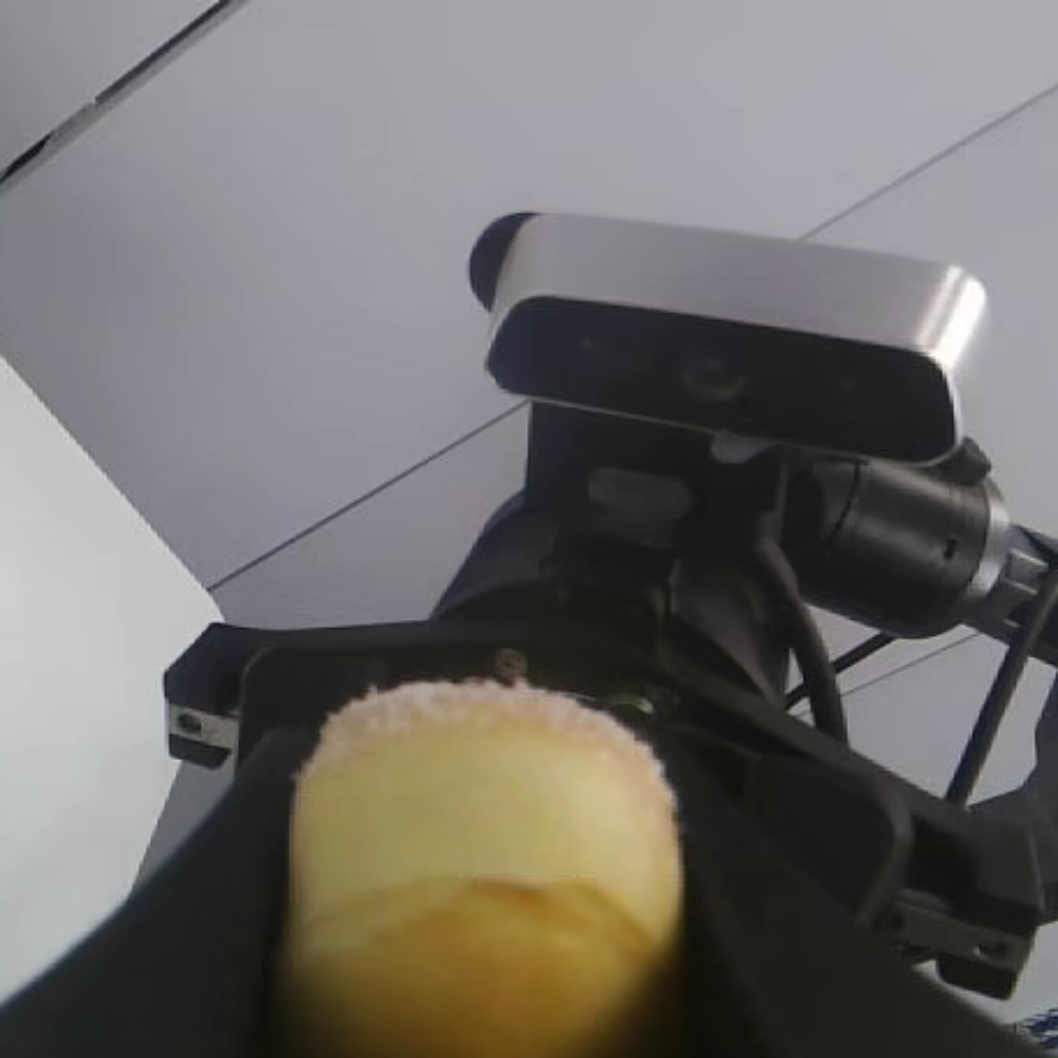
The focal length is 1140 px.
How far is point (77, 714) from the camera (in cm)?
57.0
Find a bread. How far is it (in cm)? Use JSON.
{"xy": [485, 880], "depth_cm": 7.9}
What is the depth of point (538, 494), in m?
0.23
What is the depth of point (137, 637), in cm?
64.9
